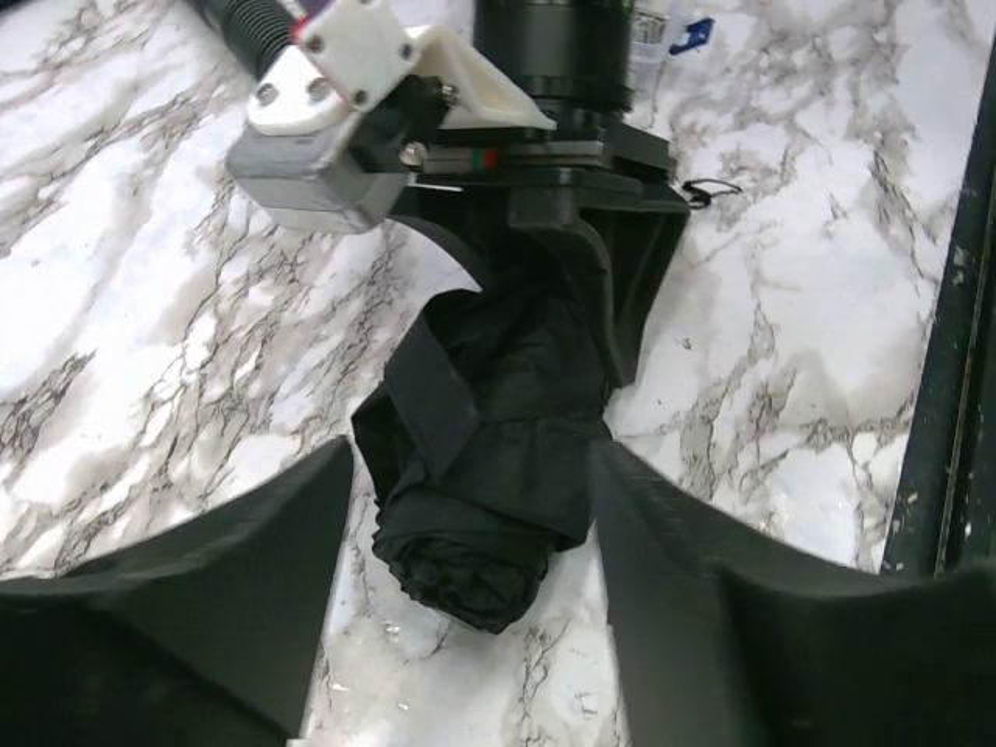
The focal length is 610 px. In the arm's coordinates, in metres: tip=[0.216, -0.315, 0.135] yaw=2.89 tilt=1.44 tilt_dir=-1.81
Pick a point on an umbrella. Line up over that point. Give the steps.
Umbrella: pixel (484, 469)
Where the gripper would land: (490, 538)
Gap right in the picture ≈ -0.002 m
Gap up in the picture ≈ 0.021 m
Picture right, in the arm's axes = (cos(yaw), sin(yaw)) = (cos(2.89), sin(2.89)) = (-0.969, 0.249)
Picture up, in the arm's axes = (-sin(yaw), cos(yaw)) = (-0.249, -0.969)
Move = gap right × picture right + gap up × picture up = -0.002 × (-0.969, 0.249) + 0.021 × (-0.249, -0.969) = (-0.003, -0.021) m
Target = tip + move = (0.216, -0.315) + (-0.003, -0.021) = (0.213, -0.336) m
Distance to move = √((-0.003)² + (-0.021)²) = 0.021 m
Lined up to begin with (within 0.02 m)? 0.021 ≥ 0.02, so no
